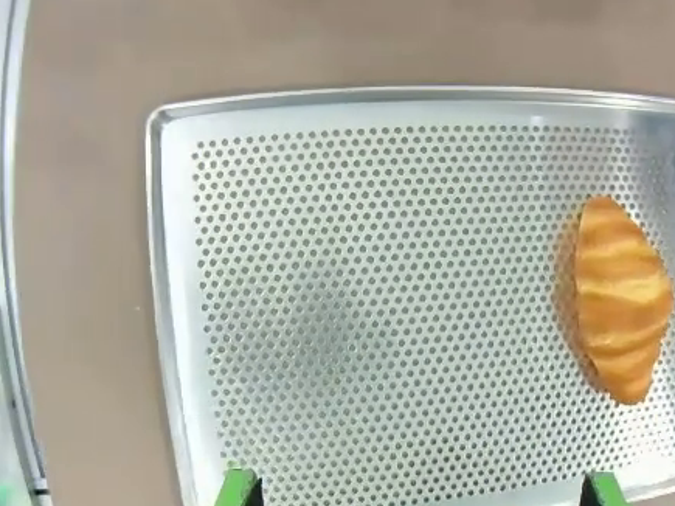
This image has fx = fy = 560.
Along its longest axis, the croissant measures 13.7 cm.
